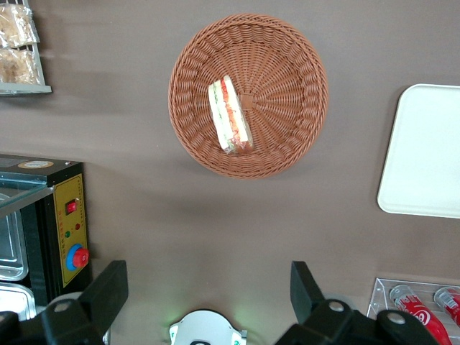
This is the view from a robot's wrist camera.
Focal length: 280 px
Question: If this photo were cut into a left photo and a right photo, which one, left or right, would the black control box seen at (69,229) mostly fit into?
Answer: left

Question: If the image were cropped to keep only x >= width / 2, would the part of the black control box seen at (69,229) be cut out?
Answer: yes

